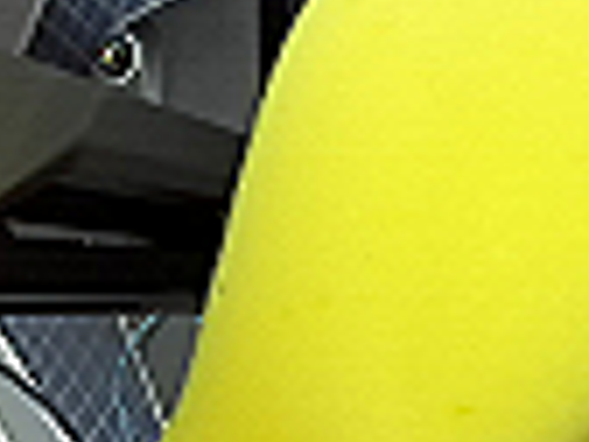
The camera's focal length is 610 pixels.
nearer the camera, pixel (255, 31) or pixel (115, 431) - pixel (255, 31)
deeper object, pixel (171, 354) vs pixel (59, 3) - pixel (59, 3)
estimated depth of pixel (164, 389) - 54.4 cm
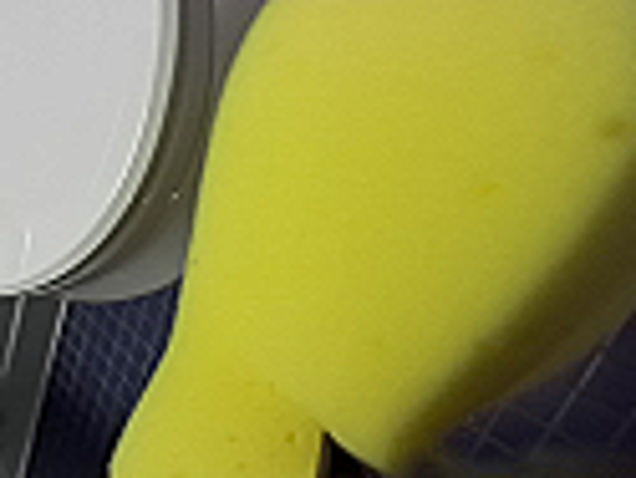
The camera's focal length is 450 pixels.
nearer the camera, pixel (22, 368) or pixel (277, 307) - pixel (277, 307)
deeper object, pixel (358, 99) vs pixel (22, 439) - pixel (22, 439)
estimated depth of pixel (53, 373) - 110.4 cm
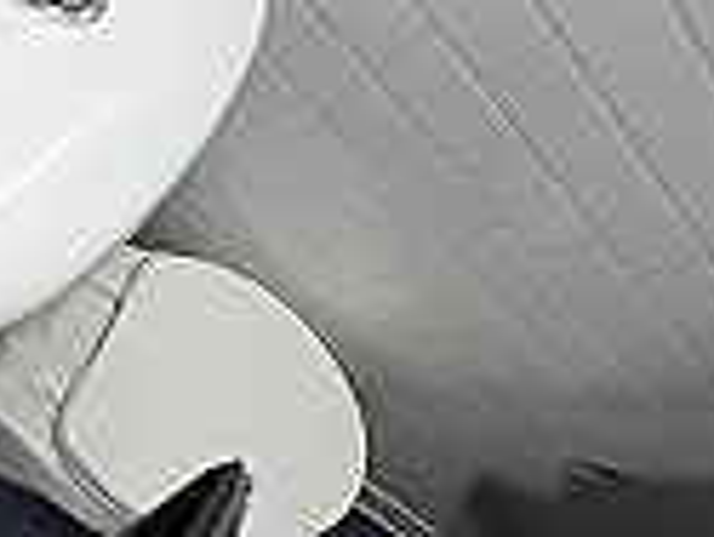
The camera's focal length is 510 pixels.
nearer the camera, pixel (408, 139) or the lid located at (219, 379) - pixel (408, 139)
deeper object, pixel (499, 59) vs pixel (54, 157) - pixel (499, 59)
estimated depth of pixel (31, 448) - 51.2 cm
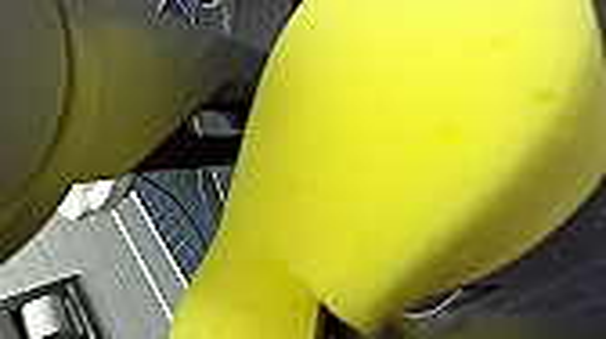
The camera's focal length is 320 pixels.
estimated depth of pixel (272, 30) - 50.8 cm
